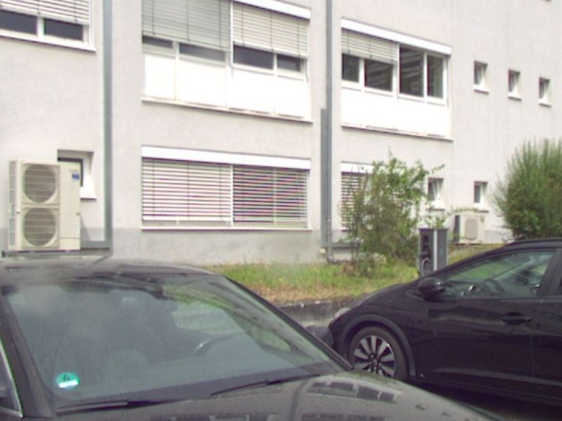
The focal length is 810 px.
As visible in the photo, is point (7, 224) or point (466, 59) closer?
point (7, 224)

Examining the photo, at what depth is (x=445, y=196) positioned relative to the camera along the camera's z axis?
801 inches

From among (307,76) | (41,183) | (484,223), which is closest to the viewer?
(41,183)

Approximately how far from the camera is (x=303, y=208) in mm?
16980

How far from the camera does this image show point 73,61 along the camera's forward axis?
42.6 ft

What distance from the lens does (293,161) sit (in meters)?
16.5

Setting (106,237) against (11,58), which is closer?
(11,58)

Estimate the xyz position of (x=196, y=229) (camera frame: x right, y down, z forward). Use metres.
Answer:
(-1.55, 0.34, 14.66)

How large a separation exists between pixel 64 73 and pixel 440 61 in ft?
36.8

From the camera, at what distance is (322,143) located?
56.1 feet

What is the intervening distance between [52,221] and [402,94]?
33.0 feet

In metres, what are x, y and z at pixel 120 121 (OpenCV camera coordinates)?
(-2.74, -1.46, 13.57)

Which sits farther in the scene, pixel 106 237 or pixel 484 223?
pixel 484 223

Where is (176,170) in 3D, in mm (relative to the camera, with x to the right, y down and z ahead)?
(-1893, -708, 14530)

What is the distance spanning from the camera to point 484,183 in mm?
21828

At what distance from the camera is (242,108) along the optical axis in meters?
15.8

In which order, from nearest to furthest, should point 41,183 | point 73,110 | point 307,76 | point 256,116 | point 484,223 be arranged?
point 41,183
point 73,110
point 256,116
point 307,76
point 484,223

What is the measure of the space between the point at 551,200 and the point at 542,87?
375 inches

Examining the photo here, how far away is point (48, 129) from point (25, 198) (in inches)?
56.7

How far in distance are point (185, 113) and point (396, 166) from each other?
626 centimetres

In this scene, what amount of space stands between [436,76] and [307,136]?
5.67 m

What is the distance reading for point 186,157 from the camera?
14.6m

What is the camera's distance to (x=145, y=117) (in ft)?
45.7
